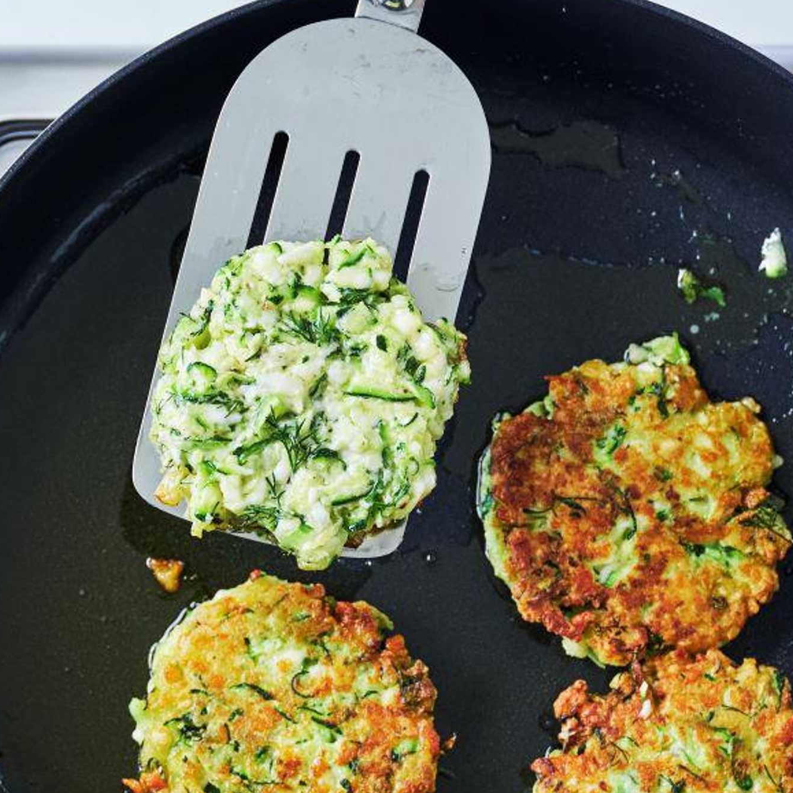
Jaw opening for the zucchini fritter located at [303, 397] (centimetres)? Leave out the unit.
8.2
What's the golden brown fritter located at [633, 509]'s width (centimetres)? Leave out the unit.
8.2
